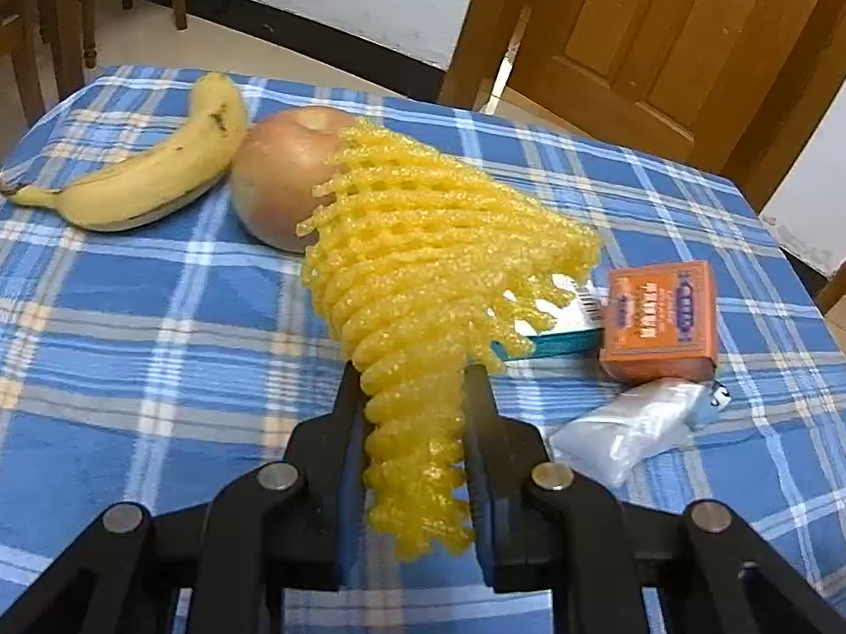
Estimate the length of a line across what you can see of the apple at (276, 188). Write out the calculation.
Real size ~ 6.4 cm
Opposite edges: (257, 239), (309, 106)
Apparent size = sqrt((309 - 257)**2 + (239 - 106)**2) = 143 px
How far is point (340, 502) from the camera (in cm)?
7.3
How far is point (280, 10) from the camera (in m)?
1.507
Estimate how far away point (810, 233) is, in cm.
120.1
